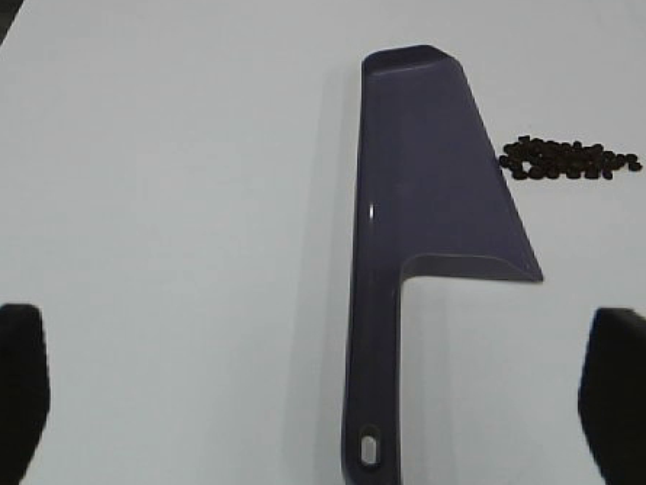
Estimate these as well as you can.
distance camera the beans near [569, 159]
approximately 20 inches
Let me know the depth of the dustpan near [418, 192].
approximately 19 inches
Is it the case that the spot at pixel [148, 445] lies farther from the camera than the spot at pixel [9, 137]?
no
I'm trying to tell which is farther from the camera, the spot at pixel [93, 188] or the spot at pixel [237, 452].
the spot at pixel [93, 188]
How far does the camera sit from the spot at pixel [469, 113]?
approximately 20 inches
